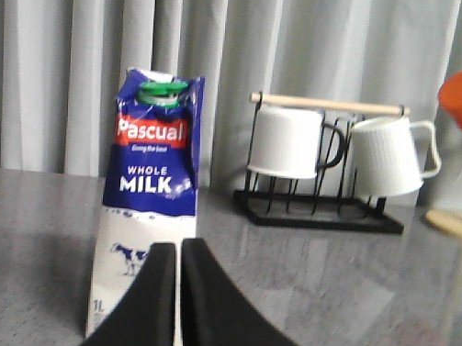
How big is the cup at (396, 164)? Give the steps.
Real size ≈ 10.6 cm
Endpoints: (392, 117), (399, 193)
Size in pixels = √((399 - 392)² + (193 - 117)²) = 76 px
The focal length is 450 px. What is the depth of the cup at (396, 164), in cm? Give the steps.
Depth = focal length × real size / size in pixels = 450 × 10.6 / 76 = 62.8 cm
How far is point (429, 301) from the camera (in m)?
0.462
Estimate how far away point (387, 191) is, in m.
0.637
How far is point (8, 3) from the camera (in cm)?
69.0
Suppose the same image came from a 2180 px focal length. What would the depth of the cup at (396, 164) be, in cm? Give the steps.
Depth = focal length × real size / size in pixels = 2180 × 10.6 / 76 = 304.1 cm
